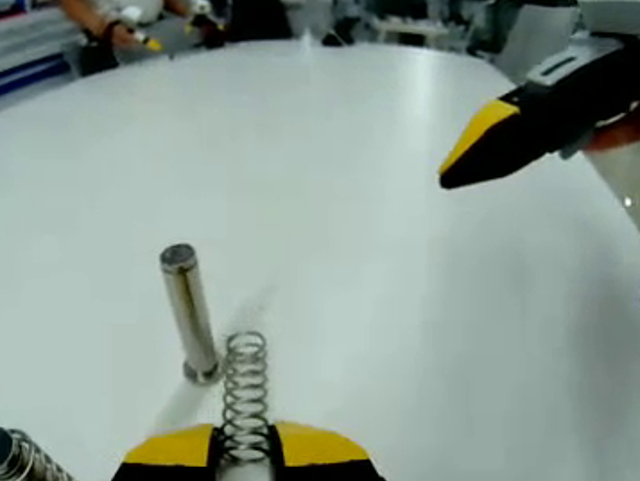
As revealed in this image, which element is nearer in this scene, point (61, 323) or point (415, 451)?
point (415, 451)

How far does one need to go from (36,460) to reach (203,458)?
0.042 meters

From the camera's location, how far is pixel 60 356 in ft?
0.445

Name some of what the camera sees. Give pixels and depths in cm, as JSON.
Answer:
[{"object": "bare pin", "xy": [187, 316], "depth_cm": 11.7}, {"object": "sprung pin", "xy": [29, 467], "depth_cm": 5.4}]

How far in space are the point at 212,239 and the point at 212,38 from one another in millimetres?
1365

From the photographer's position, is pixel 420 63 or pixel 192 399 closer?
pixel 192 399

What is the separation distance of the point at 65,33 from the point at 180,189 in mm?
2436

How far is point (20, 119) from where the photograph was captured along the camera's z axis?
0.557 m

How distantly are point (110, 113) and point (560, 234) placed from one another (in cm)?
58.6

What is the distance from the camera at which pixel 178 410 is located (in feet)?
0.408

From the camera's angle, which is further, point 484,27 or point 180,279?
point 484,27

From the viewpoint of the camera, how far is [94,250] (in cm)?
20.4

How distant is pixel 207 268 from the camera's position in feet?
0.643

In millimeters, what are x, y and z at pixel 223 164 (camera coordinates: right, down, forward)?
(-82, -66, 314)

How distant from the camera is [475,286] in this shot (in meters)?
0.193

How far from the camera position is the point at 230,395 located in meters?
0.130

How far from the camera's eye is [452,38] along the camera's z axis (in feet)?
14.245

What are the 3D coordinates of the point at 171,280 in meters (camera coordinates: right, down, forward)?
(-0.044, 0.012, 0.108)
